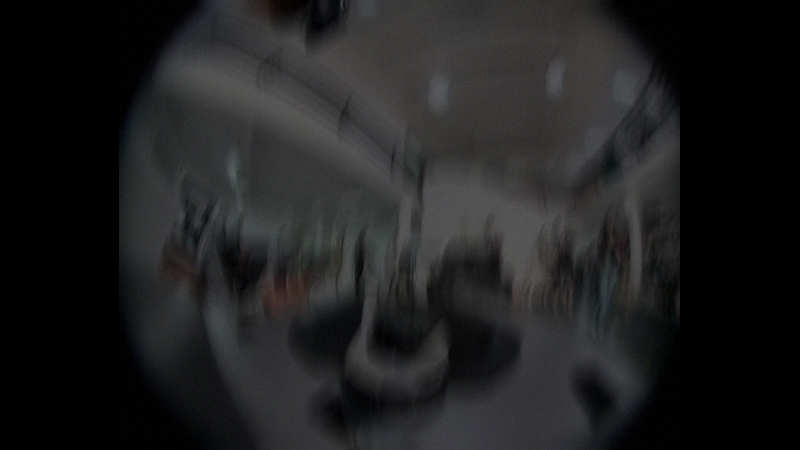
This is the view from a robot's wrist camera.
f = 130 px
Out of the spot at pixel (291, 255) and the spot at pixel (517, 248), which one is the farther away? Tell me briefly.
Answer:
Probably the spot at pixel (517, 248).
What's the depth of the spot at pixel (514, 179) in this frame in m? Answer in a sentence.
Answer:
The depth is 5.77m.
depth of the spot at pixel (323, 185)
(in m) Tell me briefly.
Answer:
Maybe 2.92m.
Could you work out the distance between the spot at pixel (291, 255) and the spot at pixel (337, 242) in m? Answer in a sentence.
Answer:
I'd say 6.65m.
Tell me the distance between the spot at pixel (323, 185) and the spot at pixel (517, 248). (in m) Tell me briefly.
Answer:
About 4.94m apart.
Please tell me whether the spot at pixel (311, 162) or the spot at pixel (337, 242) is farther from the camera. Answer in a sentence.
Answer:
I'd go with the spot at pixel (337, 242).
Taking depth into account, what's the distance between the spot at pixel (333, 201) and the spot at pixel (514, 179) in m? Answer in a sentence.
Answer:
They're about 8.70m apart.
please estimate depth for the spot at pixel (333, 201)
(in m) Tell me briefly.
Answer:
Somewhere near 4.18m.
